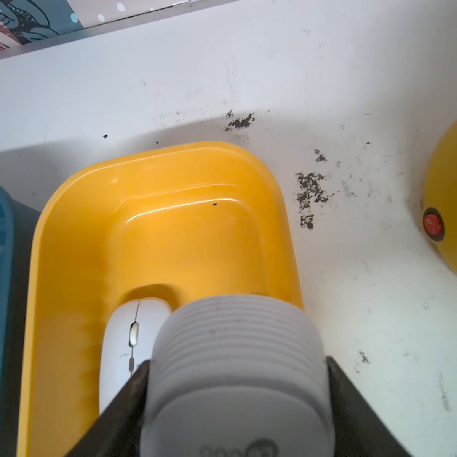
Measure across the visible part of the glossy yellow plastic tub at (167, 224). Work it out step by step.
Physical size ≈ 17.2 cm
Edges: (24, 342), (278, 186)
Size in pixels = √((278 - 24)² + (342 - 186)²) = 298 px
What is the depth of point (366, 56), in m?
0.243
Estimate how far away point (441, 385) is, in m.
0.177
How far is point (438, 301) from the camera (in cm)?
18.8
